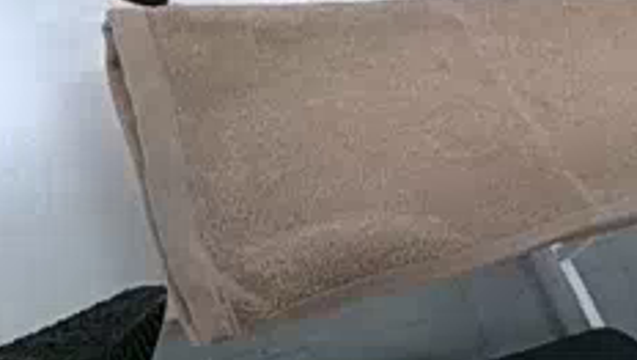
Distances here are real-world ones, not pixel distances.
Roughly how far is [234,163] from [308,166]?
0.03 metres

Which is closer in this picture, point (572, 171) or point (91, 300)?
point (91, 300)

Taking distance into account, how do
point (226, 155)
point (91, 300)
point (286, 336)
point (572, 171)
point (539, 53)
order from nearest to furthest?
point (91, 300) < point (226, 155) < point (572, 171) < point (539, 53) < point (286, 336)

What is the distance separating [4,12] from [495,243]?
9.84 inches

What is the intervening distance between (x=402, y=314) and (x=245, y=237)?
3.096 feet

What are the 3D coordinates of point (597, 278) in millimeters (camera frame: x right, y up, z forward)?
(631, -226, 1290)

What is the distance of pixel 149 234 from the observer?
0.797 feet

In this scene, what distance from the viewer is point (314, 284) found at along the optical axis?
0.24 m

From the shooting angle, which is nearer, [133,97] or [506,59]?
[133,97]

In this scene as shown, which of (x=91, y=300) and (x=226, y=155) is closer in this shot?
(x=91, y=300)

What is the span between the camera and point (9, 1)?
0.29 metres

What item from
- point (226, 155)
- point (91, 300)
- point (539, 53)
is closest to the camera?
point (91, 300)

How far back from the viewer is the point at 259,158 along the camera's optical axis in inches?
10.70

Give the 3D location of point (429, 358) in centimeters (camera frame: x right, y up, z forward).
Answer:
(20.8, -33.1, 110.4)

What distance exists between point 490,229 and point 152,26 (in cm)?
19.1

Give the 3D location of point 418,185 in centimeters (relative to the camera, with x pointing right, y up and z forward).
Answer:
(4.8, -0.3, 28.2)

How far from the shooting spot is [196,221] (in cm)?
24.7

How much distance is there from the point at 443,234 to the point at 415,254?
0.059 feet

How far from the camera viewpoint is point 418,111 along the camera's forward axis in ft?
1.02

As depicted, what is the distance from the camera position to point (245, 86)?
0.960 feet

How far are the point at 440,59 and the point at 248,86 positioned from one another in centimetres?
11.5

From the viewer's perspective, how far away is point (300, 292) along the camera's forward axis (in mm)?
239

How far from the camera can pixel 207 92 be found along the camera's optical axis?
0.28 meters
